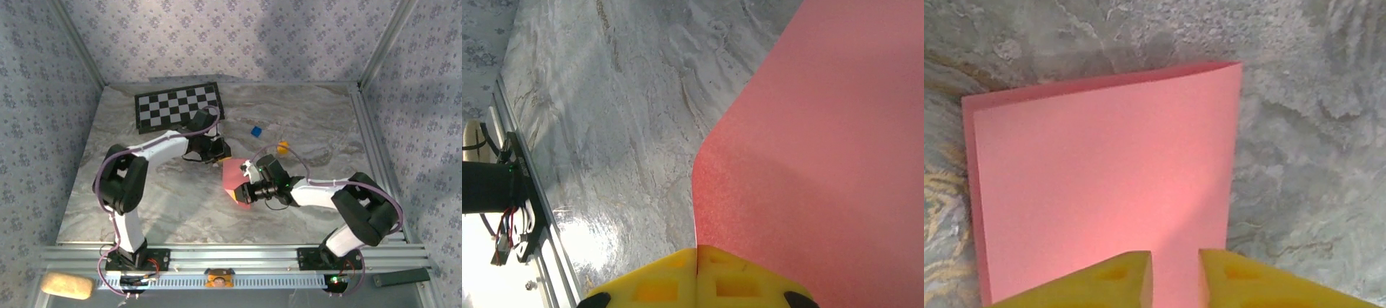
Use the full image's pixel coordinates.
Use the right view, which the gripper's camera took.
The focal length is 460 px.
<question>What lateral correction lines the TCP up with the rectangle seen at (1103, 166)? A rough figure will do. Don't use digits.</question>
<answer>two centimetres left</answer>
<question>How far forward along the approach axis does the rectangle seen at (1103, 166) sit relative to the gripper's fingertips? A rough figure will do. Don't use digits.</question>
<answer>five centimetres</answer>
